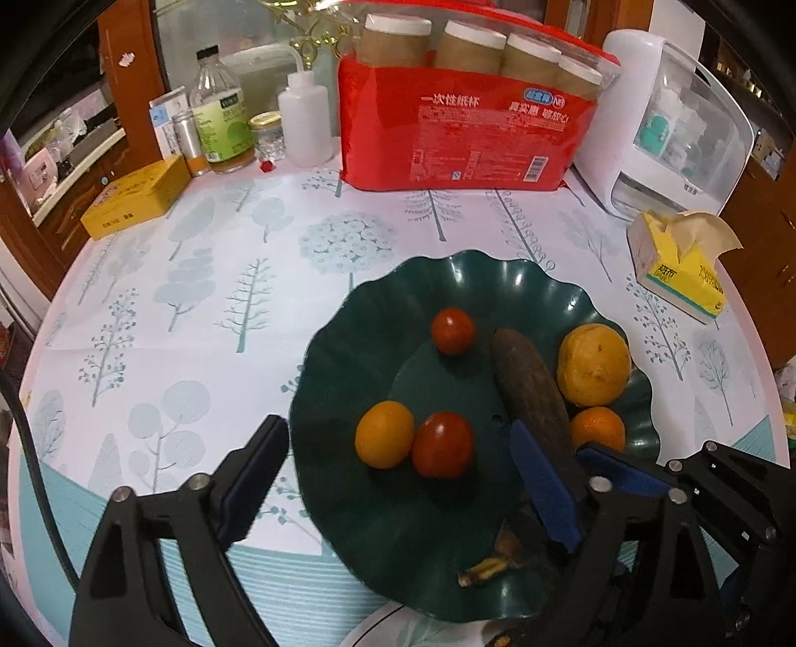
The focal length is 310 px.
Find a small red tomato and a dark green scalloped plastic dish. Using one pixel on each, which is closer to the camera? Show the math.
Small red tomato: pixel (451, 330), depth ≈ 18.5 cm
Dark green scalloped plastic dish: pixel (503, 279), depth ≈ 21.8 cm
Comparison: 18.5 < 21.8
Closer to the camera: small red tomato
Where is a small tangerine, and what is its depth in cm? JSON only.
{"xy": [597, 429], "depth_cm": 14.1}
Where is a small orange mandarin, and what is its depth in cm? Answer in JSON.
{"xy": [384, 434], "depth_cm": 14.5}
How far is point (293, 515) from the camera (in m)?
0.15
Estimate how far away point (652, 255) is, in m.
0.23
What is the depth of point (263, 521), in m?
0.14
